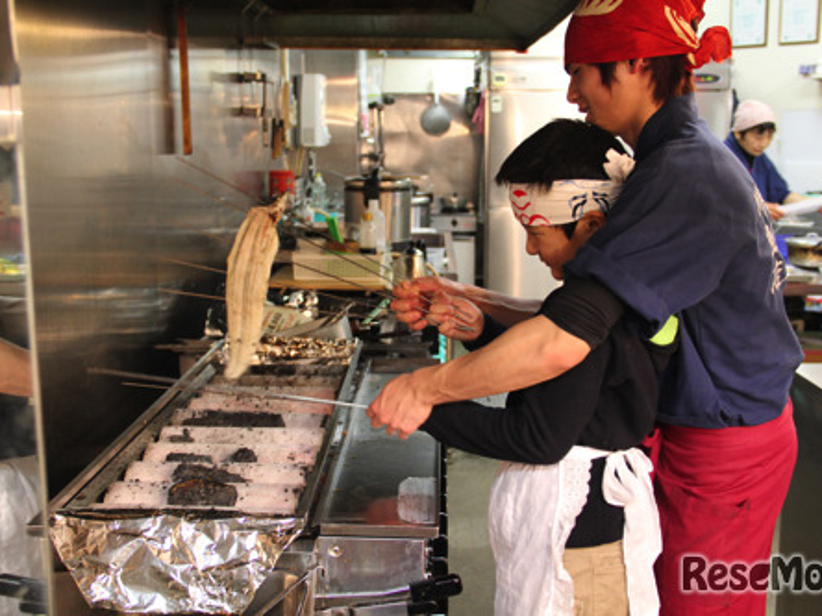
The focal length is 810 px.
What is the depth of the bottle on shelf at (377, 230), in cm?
435.5
